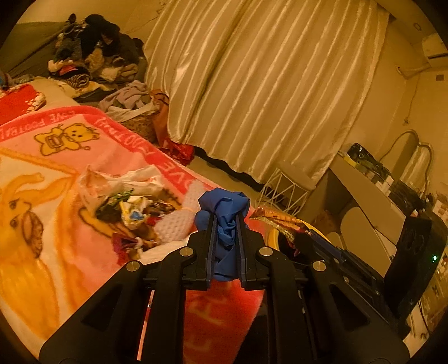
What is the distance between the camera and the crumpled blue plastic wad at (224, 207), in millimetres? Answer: 111 millimetres
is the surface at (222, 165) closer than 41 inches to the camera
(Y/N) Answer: N
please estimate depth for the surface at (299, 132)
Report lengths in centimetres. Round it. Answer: 134 centimetres
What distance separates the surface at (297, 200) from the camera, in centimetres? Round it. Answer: 128 centimetres
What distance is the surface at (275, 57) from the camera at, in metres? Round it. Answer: 1.12 metres
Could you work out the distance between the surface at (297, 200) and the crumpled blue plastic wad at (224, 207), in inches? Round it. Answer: 52 inches
